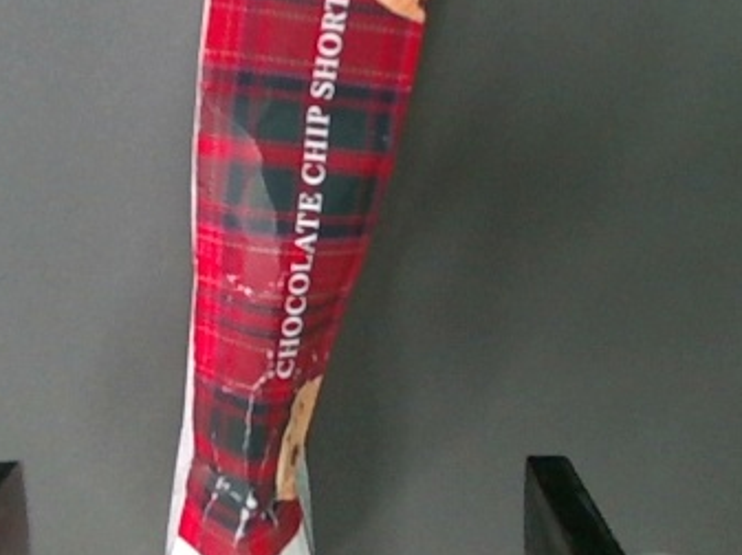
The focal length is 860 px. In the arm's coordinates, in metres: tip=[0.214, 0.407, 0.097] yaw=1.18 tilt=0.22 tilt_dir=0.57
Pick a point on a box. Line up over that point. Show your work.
Box: pixel (309, 179)
Where the gripper would land: (251, 376)
Gap right in the image ≈ 0.014 m
Gap up in the image ≈ 0.047 m
Image right, in the arm's axes = (cos(yaw), sin(yaw)) = (cos(1.18), sin(1.18)) = (0.381, 0.925)
Image up, in the arm's axes = (-sin(yaw), cos(yaw)) = (-0.925, 0.381)
Move = gap right × image right + gap up × image up = 0.014 × (0.381, 0.925) + 0.047 × (-0.925, 0.381) = (-0.038, 0.031) m
Target = tip + move = (0.214, 0.407) + (-0.038, 0.031) = (0.176, 0.438) m
Length of the move = √((-0.038)² + 0.031²) = 0.049 m
Lined up before moving (within 0.02 m)? 0.049 ≥ 0.02, so no
